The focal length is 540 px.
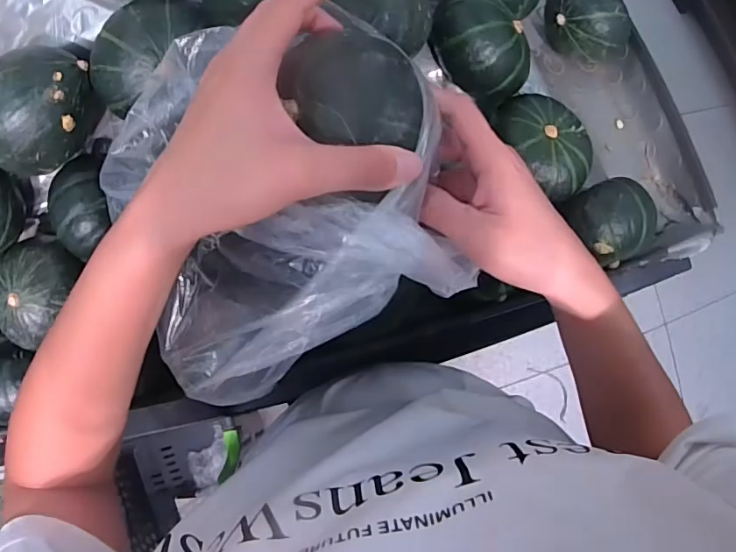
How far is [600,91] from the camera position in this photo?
51.8 cm

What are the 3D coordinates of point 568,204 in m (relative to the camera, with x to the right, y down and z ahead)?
(0.160, -0.055, 0.403)

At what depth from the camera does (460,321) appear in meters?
0.406

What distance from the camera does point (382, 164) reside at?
22.1 cm

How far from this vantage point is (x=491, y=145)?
27.3cm

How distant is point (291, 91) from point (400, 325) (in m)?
0.202

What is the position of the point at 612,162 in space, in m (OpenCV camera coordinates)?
(0.255, -0.113, 0.507)

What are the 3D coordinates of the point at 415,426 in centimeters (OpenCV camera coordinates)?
(3.1, 9.4, 32.8)

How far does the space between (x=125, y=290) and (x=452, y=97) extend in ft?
0.634

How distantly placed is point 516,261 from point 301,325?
0.374 feet

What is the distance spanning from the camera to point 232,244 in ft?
0.867

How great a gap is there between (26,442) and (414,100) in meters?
0.275

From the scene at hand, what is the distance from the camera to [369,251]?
0.798ft

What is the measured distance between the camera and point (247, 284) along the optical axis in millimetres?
257

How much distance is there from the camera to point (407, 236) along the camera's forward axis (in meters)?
0.248

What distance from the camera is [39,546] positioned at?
222 millimetres

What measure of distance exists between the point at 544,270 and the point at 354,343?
172 millimetres
